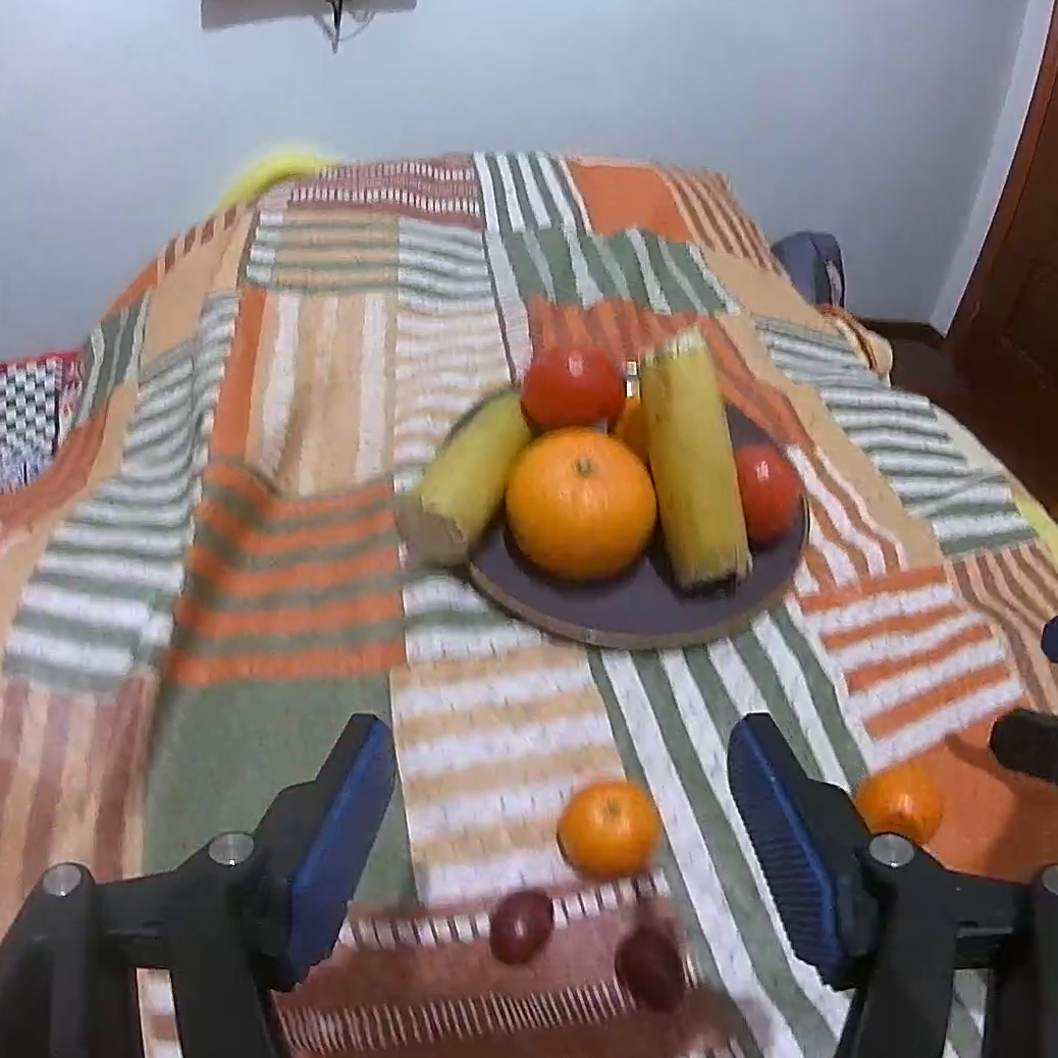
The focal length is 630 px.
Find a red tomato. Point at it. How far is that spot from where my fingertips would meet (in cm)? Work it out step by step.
Where the fingertips would meet: pixel (564, 726), depth ≈ 13.1 cm
Red tomato: pixel (769, 488), depth ≈ 28.9 cm
Forward = object depth − fingertip depth = 28.9 − 13.1 = 15.8 cm
Right of the fingertips ≈ 9.8 cm
Down from the fingertips ≈ -7.1 cm
Total distance = √(forward² + right² + down²) = √(15.8² + 9.8² + (-7.1)²) = 19.9 cm
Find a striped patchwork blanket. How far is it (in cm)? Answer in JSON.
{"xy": [123, 584], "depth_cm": 24.9}
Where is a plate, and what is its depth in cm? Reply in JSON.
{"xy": [633, 612], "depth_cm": 27.4}
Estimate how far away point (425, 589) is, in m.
0.274
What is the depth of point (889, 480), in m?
0.365
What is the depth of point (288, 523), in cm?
30.1
